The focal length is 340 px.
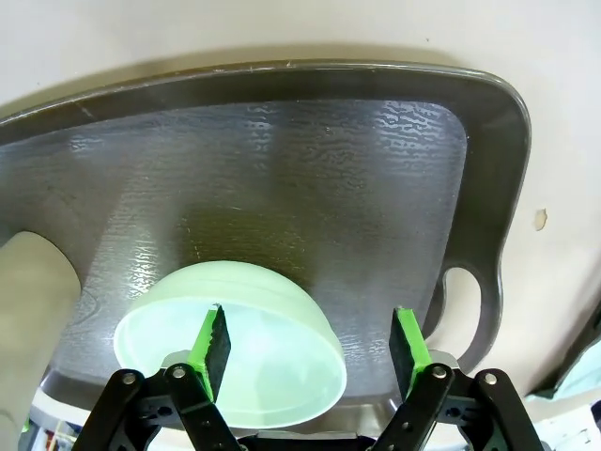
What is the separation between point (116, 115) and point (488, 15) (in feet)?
0.55

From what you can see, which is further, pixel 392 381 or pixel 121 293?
pixel 392 381

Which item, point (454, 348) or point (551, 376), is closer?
point (454, 348)

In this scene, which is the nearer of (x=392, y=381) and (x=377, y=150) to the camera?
(x=377, y=150)

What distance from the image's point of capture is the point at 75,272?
191 mm

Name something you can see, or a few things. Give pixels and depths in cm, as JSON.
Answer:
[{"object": "bowl", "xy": [245, 361], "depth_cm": 19.1}]

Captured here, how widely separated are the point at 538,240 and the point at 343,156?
0.14 metres

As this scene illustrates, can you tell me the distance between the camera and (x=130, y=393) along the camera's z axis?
8.7cm

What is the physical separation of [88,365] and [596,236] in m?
0.43

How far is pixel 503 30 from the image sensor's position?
112 millimetres

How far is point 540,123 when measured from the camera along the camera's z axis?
13.4 centimetres

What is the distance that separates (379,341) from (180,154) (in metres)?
0.17

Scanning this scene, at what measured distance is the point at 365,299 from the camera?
0.20m

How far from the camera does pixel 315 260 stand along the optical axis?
180 mm

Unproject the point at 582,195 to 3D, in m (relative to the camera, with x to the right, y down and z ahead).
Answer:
(0.168, -0.022, 0.155)

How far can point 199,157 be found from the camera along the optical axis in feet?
0.48

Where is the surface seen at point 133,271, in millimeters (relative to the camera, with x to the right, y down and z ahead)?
(-101, 23, 187)

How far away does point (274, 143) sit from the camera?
0.473ft
